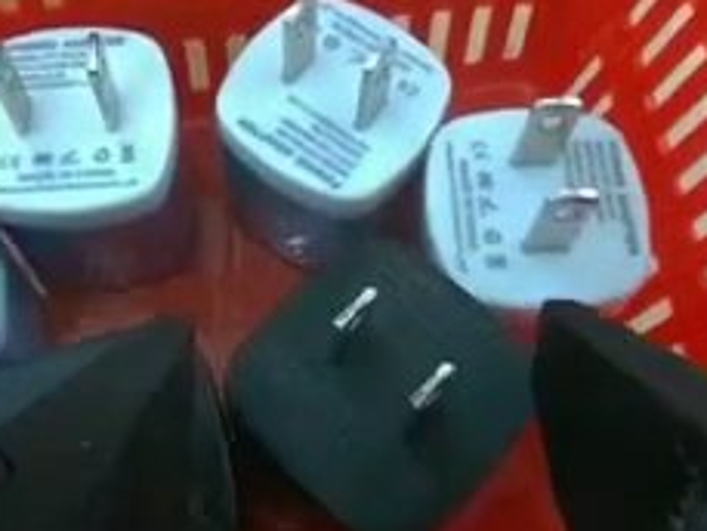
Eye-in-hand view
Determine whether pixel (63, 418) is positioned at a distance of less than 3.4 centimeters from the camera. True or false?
False

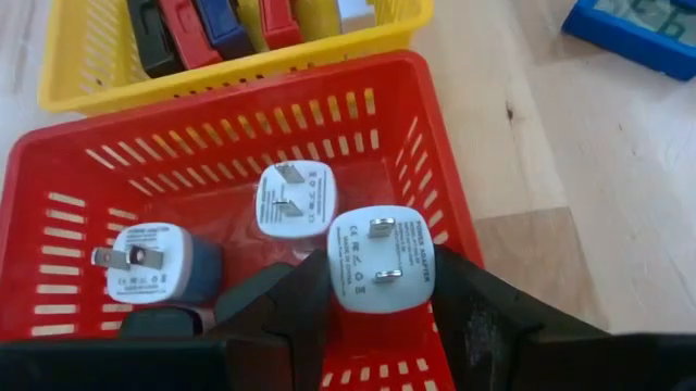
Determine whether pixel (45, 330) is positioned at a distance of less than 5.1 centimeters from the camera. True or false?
False

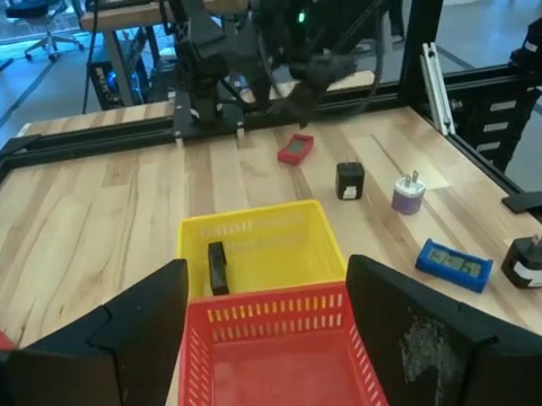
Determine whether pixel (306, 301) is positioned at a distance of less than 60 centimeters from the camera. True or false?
True

